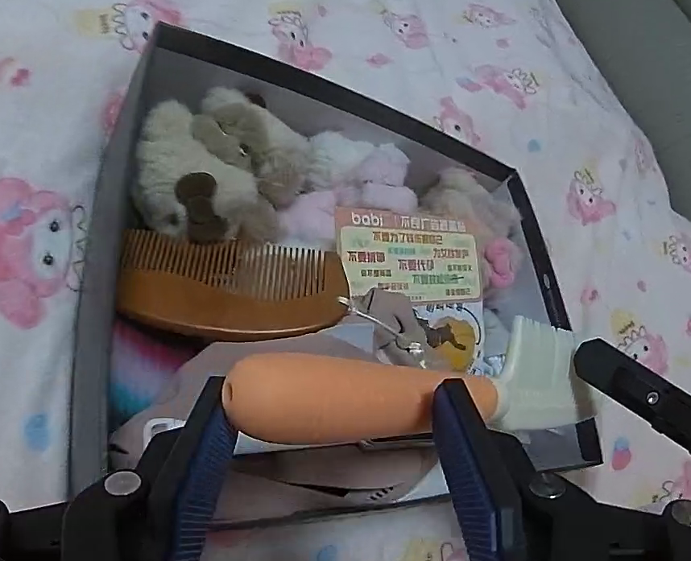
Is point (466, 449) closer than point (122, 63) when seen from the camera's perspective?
Yes

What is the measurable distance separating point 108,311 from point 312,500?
0.359 ft

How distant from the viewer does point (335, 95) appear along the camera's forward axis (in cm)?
29.2

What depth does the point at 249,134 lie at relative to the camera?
25.2 cm

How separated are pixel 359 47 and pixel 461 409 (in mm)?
463

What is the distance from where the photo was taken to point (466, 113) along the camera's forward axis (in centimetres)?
49.6

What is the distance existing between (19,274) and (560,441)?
339 millimetres

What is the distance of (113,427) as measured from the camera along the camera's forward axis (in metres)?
0.192

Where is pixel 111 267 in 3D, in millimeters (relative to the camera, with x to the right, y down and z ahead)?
(-82, -4, 160)

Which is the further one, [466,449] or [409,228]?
[409,228]

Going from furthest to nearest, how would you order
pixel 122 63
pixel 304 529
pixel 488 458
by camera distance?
pixel 122 63 > pixel 304 529 > pixel 488 458

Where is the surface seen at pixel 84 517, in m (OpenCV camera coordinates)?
(-0.041, 0.039, 0.065)

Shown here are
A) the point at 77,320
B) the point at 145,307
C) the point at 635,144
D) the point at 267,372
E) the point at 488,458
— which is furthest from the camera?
the point at 635,144

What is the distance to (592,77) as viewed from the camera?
0.750 meters

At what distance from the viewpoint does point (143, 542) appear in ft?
0.218

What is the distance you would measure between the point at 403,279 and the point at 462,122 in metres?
0.277

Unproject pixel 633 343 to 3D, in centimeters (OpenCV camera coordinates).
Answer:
(31.3, 7.0, 47.0)

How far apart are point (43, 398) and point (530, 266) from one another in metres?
0.333

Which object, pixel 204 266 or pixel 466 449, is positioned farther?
pixel 204 266

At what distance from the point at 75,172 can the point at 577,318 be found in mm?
468

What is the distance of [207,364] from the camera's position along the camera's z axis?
0.211m

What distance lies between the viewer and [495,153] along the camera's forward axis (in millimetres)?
500

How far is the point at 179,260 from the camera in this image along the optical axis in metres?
0.226
